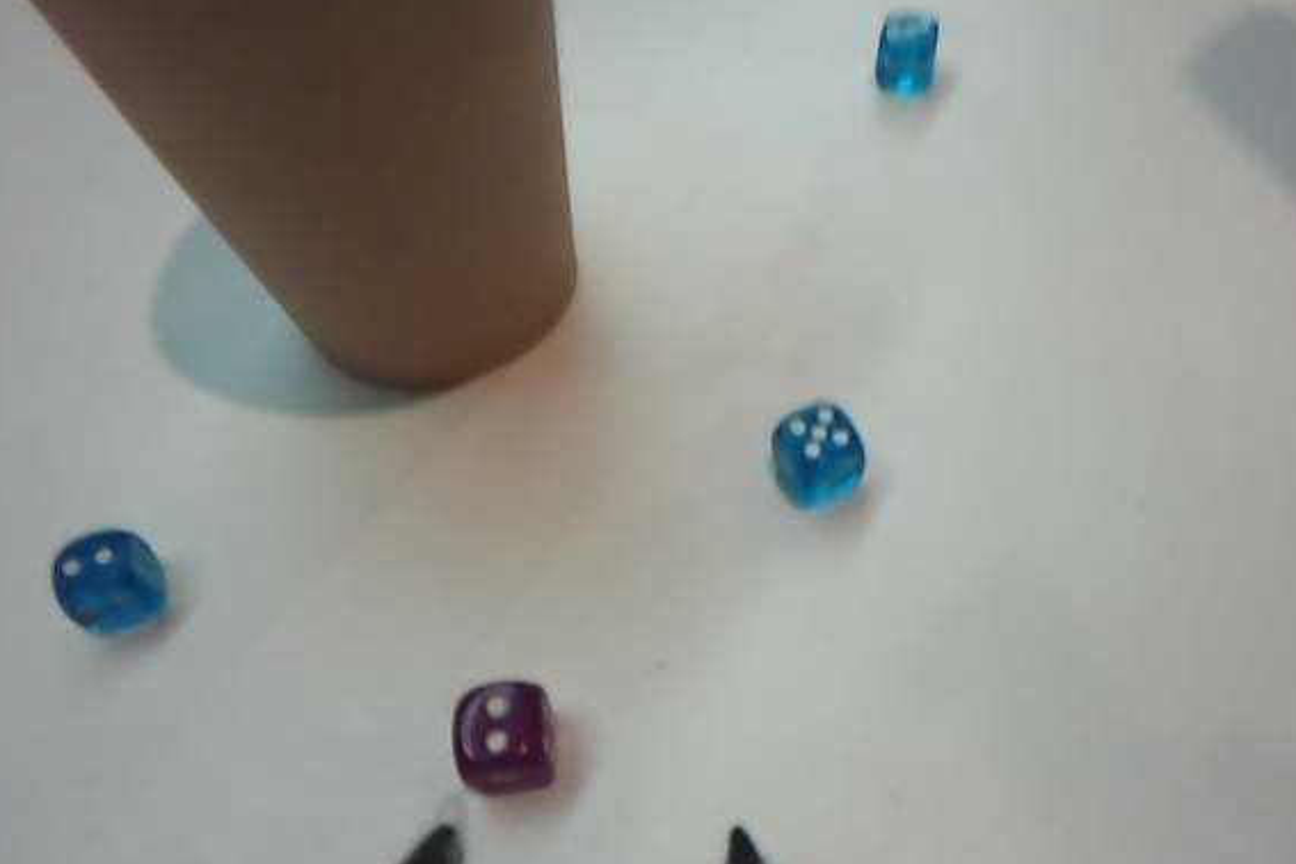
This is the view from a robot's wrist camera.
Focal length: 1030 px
The purple die near x=504, y=718: how wide in meters?
Answer: 0.013
